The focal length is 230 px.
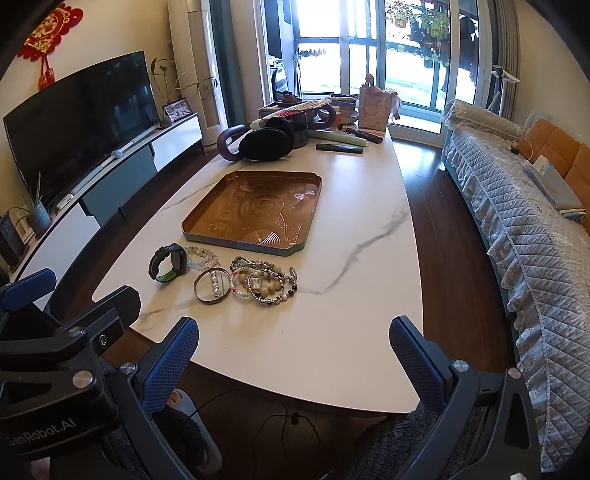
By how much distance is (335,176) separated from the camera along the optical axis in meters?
0.541

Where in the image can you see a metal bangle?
[212,286]

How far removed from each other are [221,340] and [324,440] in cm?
46.6

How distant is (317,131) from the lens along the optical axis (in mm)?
724

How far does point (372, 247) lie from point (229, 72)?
2216mm

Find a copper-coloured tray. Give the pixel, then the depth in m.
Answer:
(312, 211), 0.445 m

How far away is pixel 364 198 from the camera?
1.549ft

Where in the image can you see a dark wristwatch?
(168, 263)

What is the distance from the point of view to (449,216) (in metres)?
1.037

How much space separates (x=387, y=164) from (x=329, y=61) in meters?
3.329

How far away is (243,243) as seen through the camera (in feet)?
1.223

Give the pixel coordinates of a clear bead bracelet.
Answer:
(201, 257)

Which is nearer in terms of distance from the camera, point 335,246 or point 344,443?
point 335,246

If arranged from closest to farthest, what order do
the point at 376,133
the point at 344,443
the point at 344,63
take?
the point at 344,443
the point at 376,133
the point at 344,63

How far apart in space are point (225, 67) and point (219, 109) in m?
0.479

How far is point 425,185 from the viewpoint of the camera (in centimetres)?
125.3

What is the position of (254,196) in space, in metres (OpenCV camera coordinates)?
(-0.088, -0.123, 0.496)

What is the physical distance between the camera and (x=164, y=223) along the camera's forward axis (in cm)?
46.0

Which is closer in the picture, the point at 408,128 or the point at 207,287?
the point at 207,287

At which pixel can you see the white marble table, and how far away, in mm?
[361,295], 309 mm

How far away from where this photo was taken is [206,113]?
62.77 inches

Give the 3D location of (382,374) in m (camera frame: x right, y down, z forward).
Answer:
(0.108, 0.149, 0.231)
